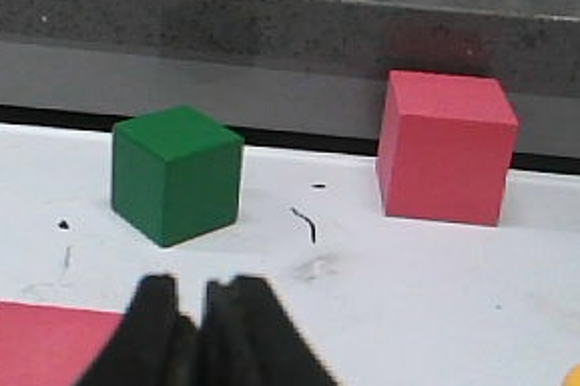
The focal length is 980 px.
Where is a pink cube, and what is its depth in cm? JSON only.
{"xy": [446, 141], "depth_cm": 50.6}
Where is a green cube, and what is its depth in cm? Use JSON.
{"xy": [175, 161], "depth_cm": 46.8}
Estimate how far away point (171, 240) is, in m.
0.487
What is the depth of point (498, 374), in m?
0.415
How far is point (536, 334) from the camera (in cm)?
44.4
